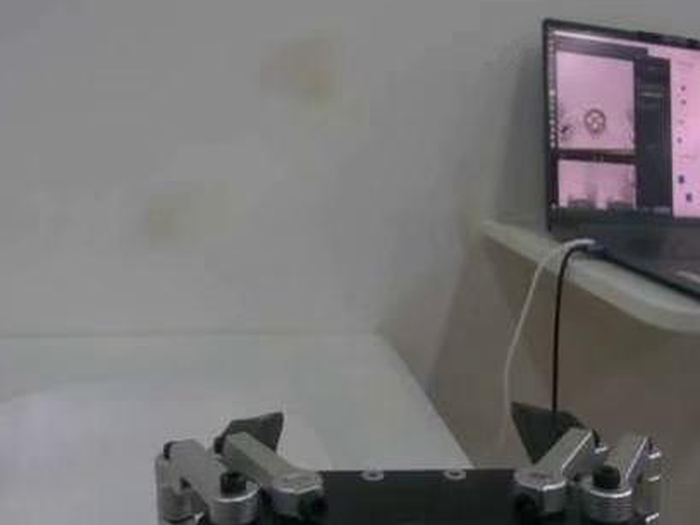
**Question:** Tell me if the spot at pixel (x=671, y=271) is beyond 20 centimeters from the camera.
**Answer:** yes

